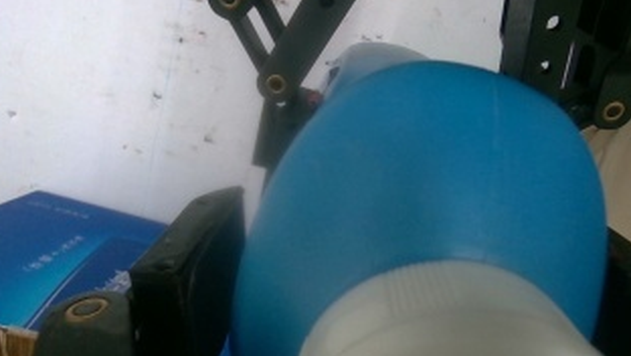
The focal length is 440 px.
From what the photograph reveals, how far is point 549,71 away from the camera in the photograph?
4.35 inches

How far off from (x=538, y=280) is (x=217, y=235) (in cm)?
6.0

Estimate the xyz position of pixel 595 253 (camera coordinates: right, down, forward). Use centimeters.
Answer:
(5.1, 1.4, 7.6)

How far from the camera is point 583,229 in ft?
0.248

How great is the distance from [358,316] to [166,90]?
323 millimetres

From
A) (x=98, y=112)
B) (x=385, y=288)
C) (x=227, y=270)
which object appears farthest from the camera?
(x=98, y=112)

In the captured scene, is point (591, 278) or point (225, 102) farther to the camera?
point (225, 102)

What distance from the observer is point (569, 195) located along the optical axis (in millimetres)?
75

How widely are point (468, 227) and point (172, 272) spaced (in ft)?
0.163

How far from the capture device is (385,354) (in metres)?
0.051

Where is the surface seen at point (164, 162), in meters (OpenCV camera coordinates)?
(-0.121, -0.012, 0.359)

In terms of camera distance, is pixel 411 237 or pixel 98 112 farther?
pixel 98 112

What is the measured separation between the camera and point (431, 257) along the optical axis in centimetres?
6.8

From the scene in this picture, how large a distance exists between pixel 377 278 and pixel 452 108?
31mm

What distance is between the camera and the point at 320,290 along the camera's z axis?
7.2 cm

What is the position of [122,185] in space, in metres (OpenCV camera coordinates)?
(-0.157, 0.006, 0.365)

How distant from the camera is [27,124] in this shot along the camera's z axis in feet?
1.170

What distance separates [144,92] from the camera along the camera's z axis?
1.138 ft

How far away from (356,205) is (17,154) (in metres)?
0.382

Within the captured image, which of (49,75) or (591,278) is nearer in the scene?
(591,278)

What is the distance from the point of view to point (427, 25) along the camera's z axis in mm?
327

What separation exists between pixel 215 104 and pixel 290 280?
0.291m

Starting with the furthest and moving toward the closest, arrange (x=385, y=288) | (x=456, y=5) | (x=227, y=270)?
(x=456, y=5) → (x=227, y=270) → (x=385, y=288)
